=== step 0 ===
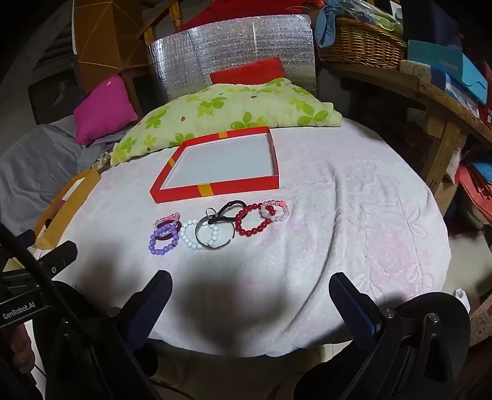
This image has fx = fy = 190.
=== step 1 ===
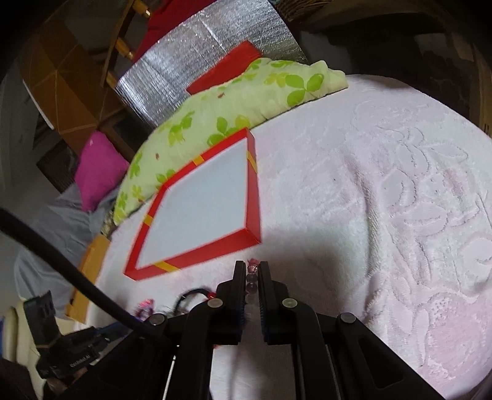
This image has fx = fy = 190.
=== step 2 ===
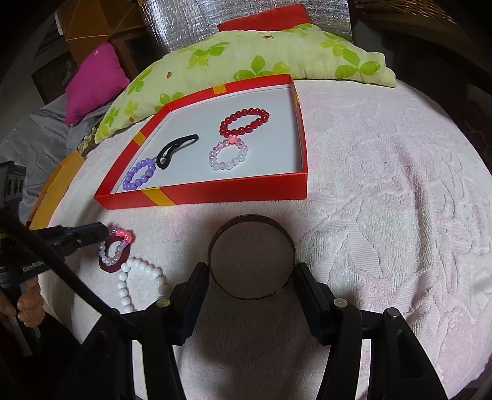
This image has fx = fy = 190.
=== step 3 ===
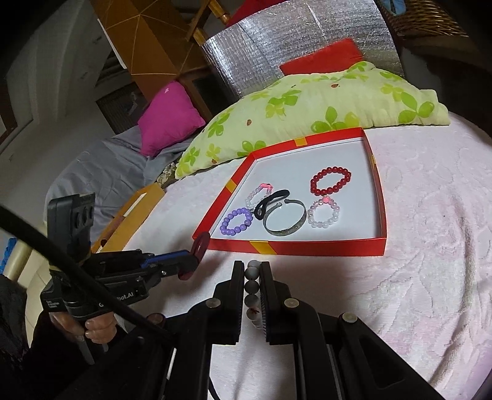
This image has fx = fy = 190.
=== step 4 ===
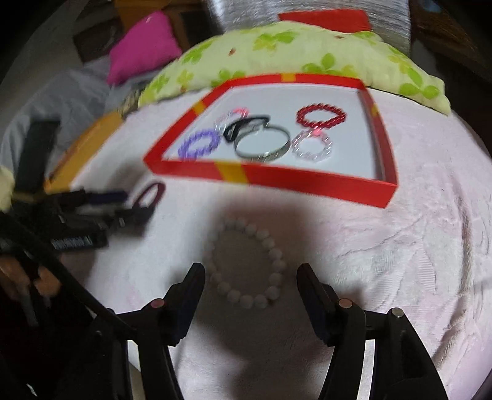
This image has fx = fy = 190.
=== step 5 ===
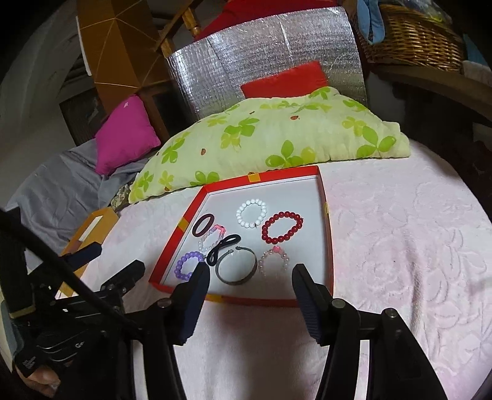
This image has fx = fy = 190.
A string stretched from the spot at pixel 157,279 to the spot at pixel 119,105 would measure 0.977 meters.
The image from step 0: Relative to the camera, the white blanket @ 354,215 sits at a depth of 0.278 meters.
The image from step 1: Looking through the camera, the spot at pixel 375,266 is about 0.117 meters away.
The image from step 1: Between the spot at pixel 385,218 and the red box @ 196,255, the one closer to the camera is the spot at pixel 385,218.
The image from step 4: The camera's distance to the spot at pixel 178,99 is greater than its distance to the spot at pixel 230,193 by 0.241 meters.
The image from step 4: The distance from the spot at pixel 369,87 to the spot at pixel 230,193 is 0.387 meters.
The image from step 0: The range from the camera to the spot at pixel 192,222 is 0.315 meters.
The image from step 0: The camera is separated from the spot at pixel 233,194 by 0.350 meters.
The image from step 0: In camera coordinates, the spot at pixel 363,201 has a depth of 0.297 meters.
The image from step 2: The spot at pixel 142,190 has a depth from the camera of 0.163 meters.
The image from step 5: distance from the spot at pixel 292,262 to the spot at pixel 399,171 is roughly 0.324 meters
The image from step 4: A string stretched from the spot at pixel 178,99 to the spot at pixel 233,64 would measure 0.179 meters.
